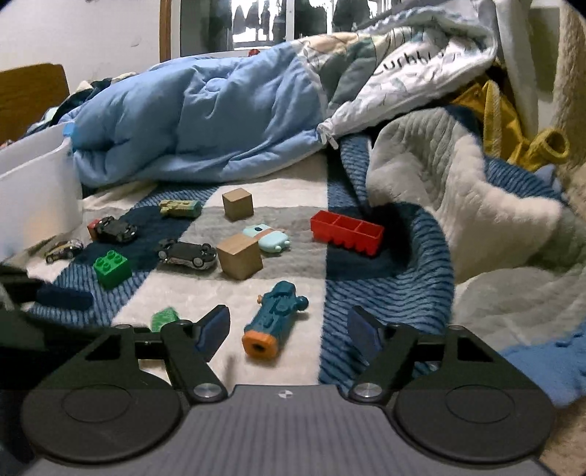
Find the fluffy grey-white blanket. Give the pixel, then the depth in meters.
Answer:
[458, 205], 0.179 meters

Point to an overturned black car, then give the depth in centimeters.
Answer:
(187,255), 25.4 centimeters

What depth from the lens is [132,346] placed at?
0.069m

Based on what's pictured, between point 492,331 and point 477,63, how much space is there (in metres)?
0.395

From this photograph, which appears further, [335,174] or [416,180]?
[335,174]

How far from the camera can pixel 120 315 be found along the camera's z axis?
19.8 centimetres

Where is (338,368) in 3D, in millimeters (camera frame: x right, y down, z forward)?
(30, 73, 150)

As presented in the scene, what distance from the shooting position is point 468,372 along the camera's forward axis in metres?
0.055

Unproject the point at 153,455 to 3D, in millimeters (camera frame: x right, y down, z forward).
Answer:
(-25, 38, 34)

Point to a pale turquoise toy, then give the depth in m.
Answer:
(267, 238), 0.270 m

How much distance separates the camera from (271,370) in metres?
0.158

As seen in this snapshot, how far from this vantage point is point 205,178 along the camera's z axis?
16.56 inches

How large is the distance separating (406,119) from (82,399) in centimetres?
35.6

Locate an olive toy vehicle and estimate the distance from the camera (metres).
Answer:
(180, 208), 0.343 metres

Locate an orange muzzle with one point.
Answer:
[260,345]

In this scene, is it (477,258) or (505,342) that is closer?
(505,342)

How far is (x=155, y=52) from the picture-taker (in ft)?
5.734

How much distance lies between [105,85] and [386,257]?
3.114ft

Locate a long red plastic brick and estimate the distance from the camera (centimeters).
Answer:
[346,234], 26.3 centimeters

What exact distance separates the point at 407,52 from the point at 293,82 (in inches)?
7.85

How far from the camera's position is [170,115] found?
38.1cm

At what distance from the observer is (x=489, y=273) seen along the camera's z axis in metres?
0.146

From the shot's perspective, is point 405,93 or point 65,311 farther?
point 405,93
